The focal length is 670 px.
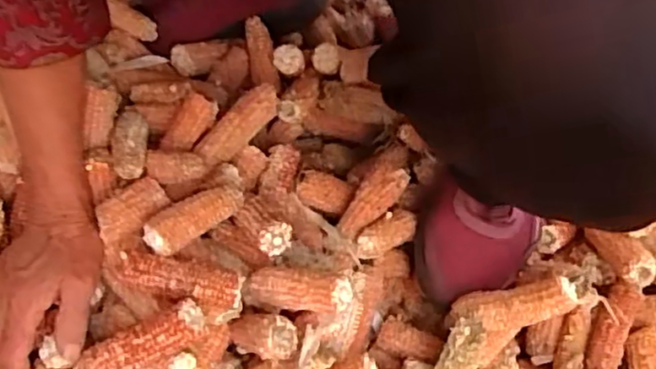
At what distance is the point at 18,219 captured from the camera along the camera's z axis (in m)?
0.565

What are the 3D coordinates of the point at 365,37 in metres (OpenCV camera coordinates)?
(0.041, -0.159, 0.749)

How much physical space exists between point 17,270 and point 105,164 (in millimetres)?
104

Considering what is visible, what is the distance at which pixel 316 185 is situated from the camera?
592mm

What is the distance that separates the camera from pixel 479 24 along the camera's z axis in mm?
245

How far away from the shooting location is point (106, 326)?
1.758 feet

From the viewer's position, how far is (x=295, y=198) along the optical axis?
1.935 ft

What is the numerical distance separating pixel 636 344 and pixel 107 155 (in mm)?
465

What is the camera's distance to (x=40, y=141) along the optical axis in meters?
0.493

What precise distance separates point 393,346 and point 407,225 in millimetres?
107

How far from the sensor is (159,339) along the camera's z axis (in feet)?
1.523

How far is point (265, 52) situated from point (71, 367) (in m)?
0.351

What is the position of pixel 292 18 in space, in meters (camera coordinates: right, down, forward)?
(-0.037, -0.174, 0.724)

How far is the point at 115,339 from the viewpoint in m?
0.485

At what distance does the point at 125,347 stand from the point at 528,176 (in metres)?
0.345

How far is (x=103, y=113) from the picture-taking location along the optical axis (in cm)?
54.2

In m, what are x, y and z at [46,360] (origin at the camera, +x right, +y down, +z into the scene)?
(-0.212, 0.134, 0.497)
